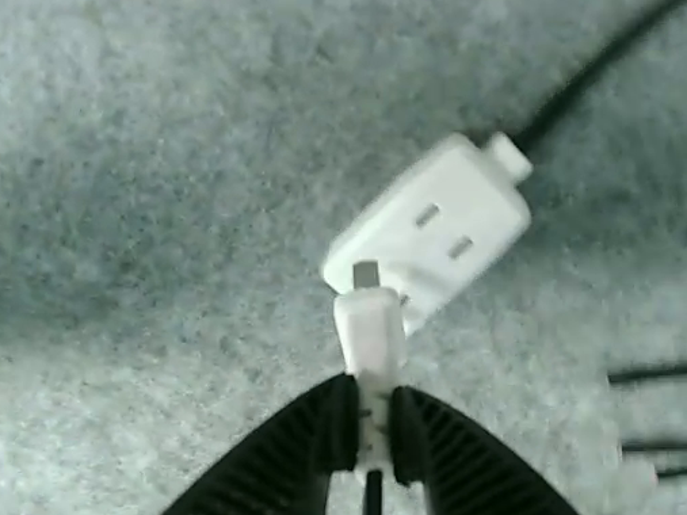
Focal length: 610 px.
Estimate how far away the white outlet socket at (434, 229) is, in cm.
16.0
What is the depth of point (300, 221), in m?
0.171
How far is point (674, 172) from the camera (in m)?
0.168
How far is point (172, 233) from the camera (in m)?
0.171
